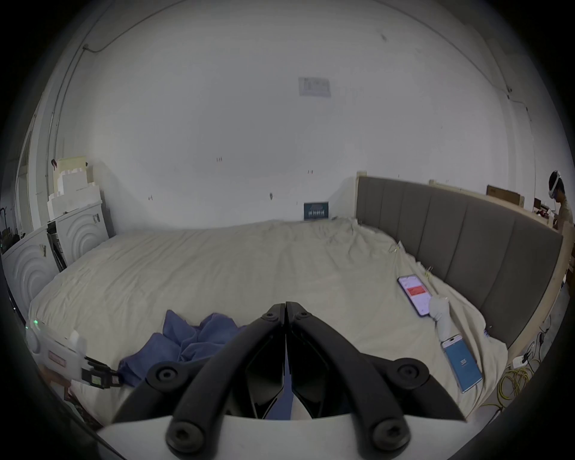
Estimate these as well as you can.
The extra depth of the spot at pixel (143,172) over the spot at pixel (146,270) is 0.43 meters.
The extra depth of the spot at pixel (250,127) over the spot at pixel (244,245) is 0.19 meters.
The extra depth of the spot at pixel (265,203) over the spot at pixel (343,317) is 0.78 meters.
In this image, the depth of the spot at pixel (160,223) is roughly 1.13 meters.
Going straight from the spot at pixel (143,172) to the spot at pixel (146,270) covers 0.94 meters.
